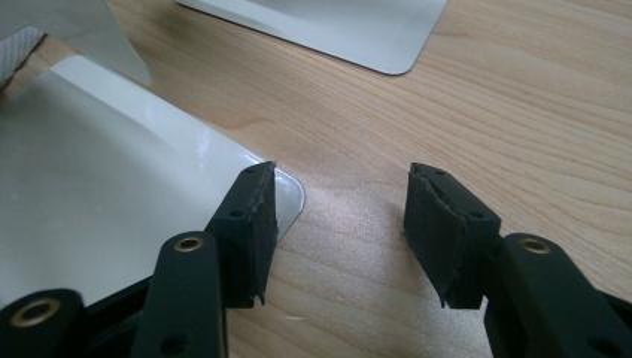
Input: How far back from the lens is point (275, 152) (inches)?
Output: I'd say 4.9 in.
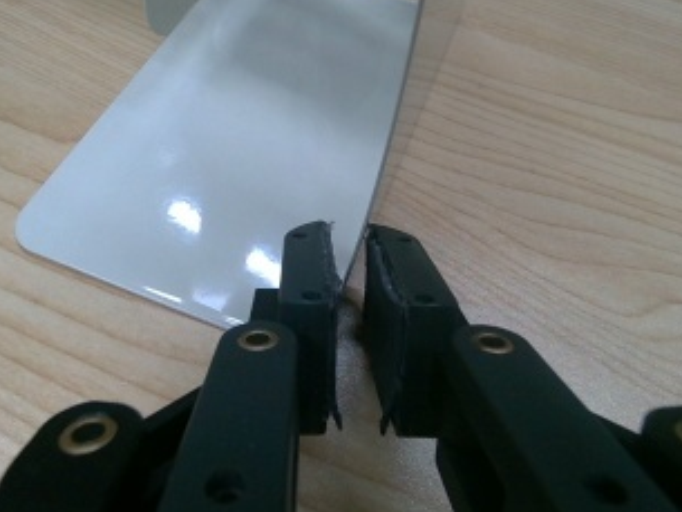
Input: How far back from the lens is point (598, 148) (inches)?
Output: I'd say 5.7 in.
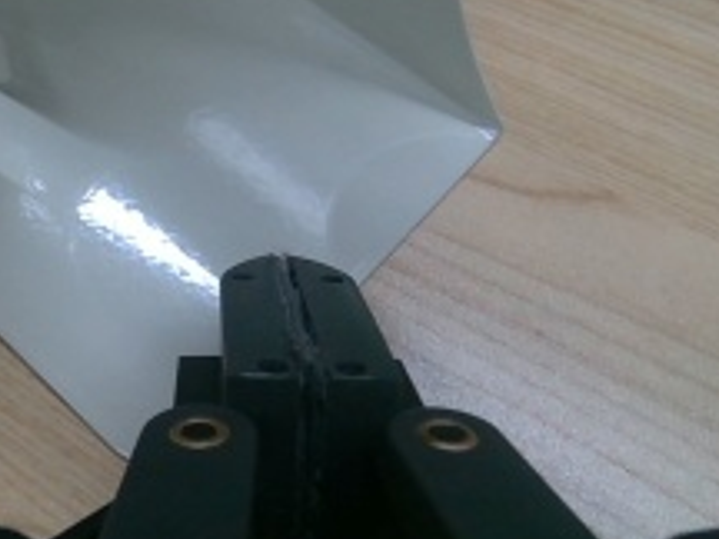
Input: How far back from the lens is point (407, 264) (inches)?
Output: I'd say 4.8 in.
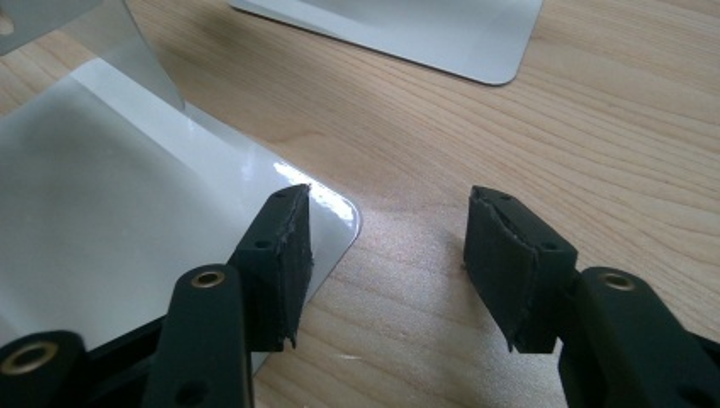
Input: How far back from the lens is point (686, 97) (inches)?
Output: I'd say 5.5 in.
